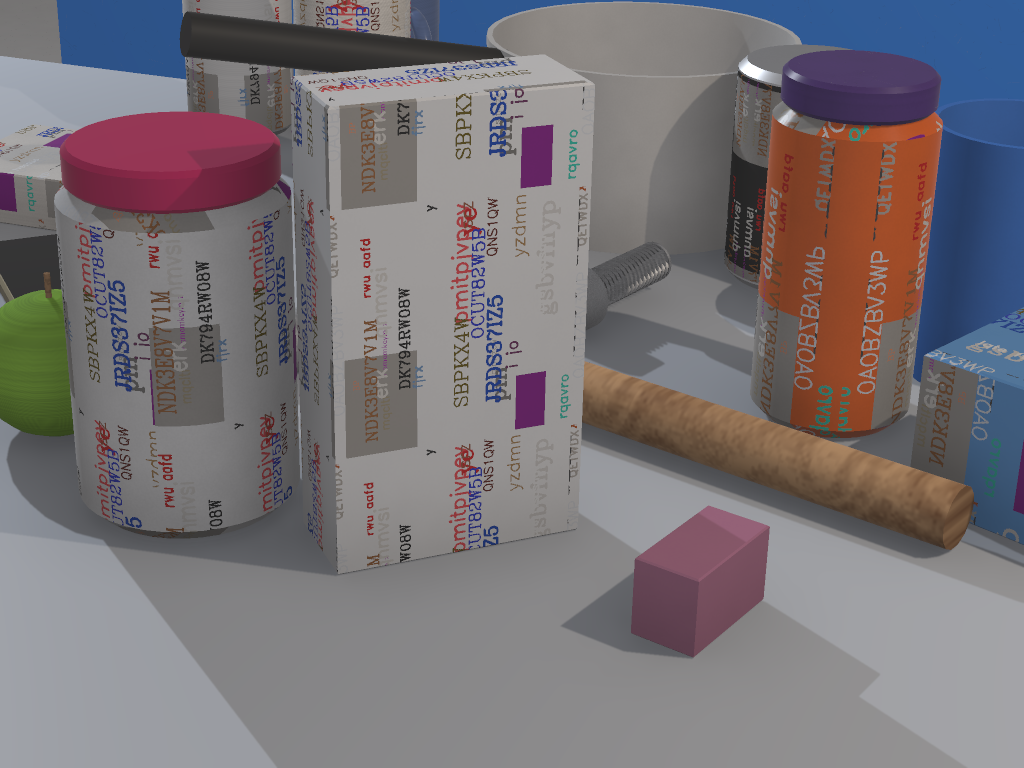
Q: Tell me if the surface at (894, 57) is farther away than the block at (699, 580). (yes/no)
A: yes
Q: How far away does the surface at (504, 189) sit from the point where this was shot?
A: 62.1 cm
Q: Q: distance between the block at (699, 580) and the jar at (845, 241)?
A: 18.7 cm
Q: For this image, determine the depth of the jar at (845, 241).
A: 72.5 cm
Q: What is the depth value of the box at (440, 304)?
A: 62.9 cm
Q: I want to know how far the surface at (575, 11) is from the camera.
A: 106.7 cm
Q: Can you tell how far the surface at (556, 0) is from the camera?
A: 144.0 cm
Q: Let me know the depth of the surface at (242, 424).
A: 66.2 cm
